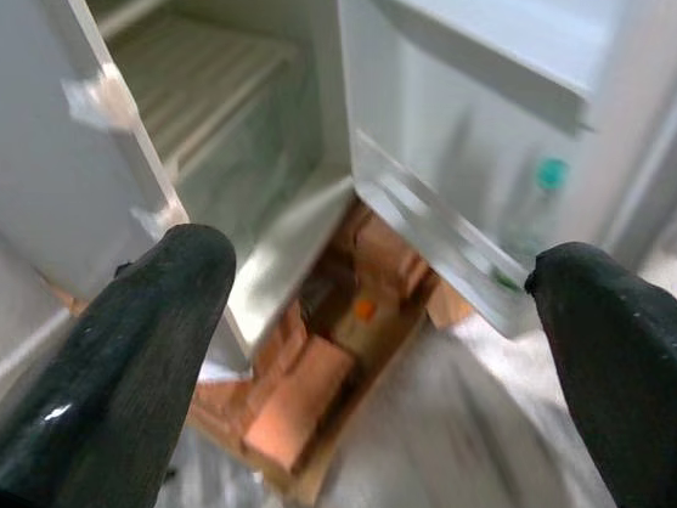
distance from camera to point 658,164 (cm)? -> Close to 35.2 centimeters.
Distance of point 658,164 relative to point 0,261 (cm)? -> Somewhere around 89.9 centimeters.
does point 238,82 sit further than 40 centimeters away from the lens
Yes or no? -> Yes
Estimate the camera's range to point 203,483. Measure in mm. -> That's 816 millimeters.
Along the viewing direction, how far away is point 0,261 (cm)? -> It's roughly 79.7 centimeters from the lens.
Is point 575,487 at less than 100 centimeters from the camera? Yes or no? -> Yes
